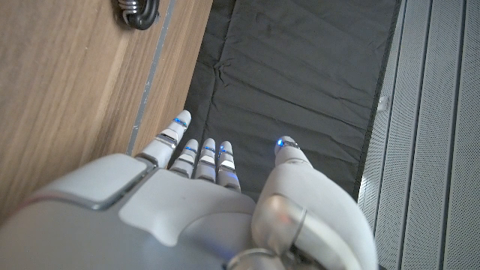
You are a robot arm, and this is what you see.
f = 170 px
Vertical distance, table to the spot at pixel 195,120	0.035 m
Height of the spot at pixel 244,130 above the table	0.221 m
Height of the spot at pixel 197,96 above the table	0.020 m
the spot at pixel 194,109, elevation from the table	0.019 m
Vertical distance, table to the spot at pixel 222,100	0.107 m
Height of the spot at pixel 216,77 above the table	0.066 m
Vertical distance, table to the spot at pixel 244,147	0.237 m
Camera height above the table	0.117 m
